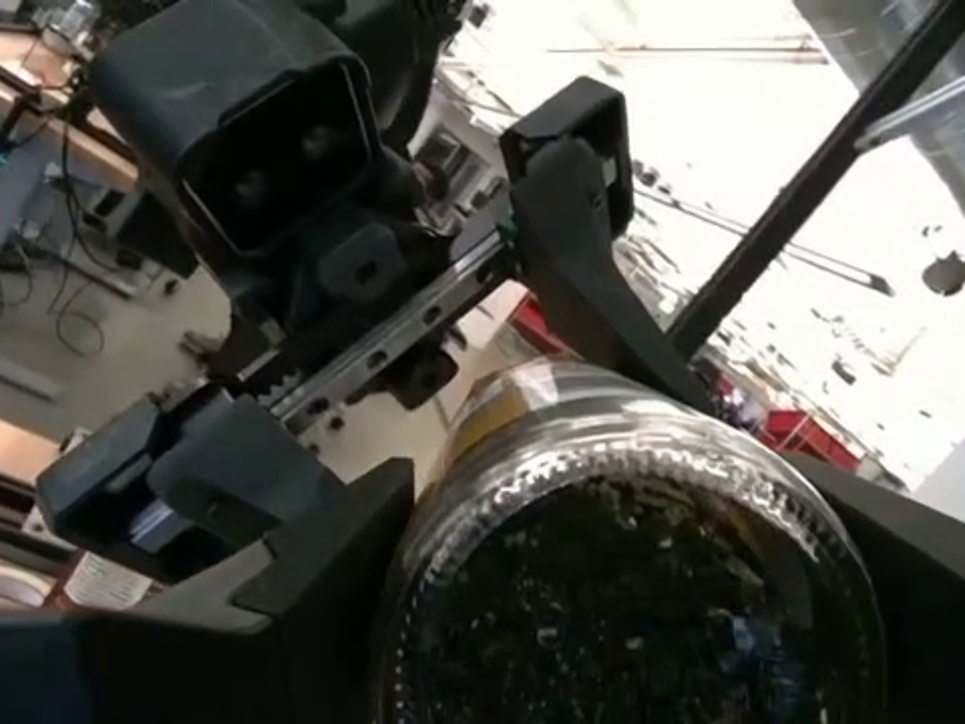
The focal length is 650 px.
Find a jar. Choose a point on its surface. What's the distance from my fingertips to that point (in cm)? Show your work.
Where the fingertips would meet: pixel (588, 481), depth ≈ 11.0 cm
Jar: pixel (630, 580), depth ≈ 7.5 cm
Ahead = object depth - fingertip depth = 7.5 - 11.0 = -3.5 cm
Right of the fingertips ≈ 0.2 cm
Down from the fingertips ≈ 0.6 cm
Straight-line distance = √(ahead² + right² + down²) = √((-3.5)² + 0.2² + 0.6²) = 3.6 cm
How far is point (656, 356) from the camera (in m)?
0.168
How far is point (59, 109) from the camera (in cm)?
168.5
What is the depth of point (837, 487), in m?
0.087
